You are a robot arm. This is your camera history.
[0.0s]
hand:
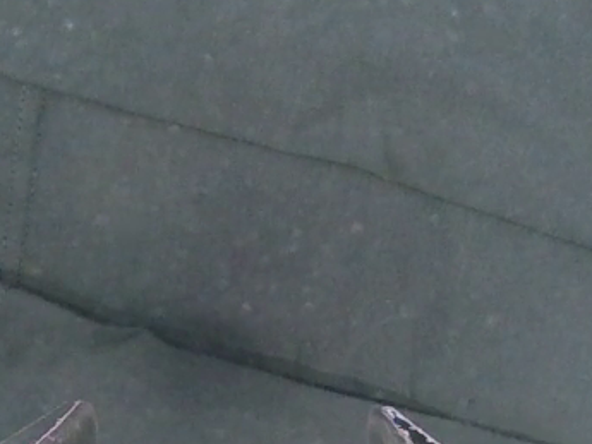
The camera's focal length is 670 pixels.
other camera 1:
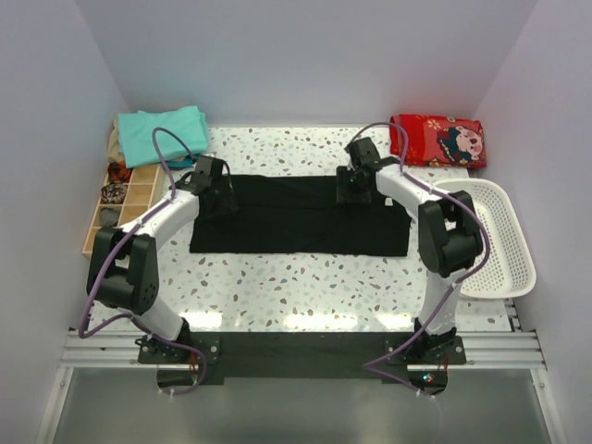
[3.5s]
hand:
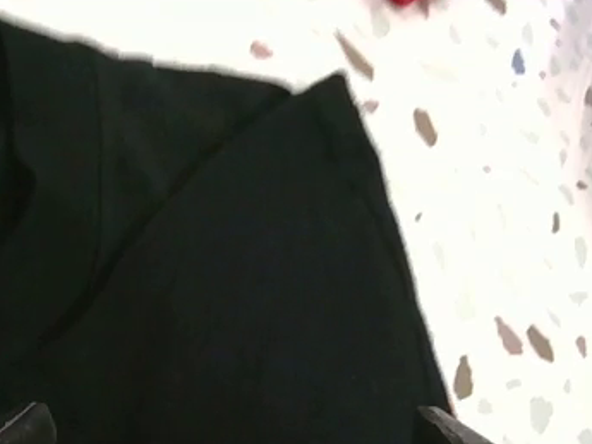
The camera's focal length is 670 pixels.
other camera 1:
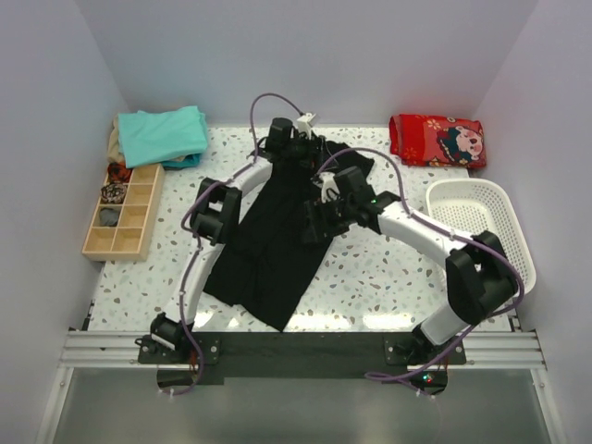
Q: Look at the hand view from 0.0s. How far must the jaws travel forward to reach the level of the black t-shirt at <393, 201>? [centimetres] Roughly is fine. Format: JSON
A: {"value_cm": 8}
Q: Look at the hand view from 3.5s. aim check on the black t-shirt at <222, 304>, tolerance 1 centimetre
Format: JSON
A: {"value": false}
